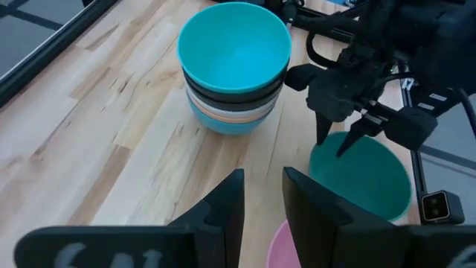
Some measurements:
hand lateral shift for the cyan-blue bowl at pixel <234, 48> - left by 0.02 m
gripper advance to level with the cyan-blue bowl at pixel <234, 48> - 0.29 m
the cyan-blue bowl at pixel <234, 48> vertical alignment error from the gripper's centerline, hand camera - up by 0.06 m
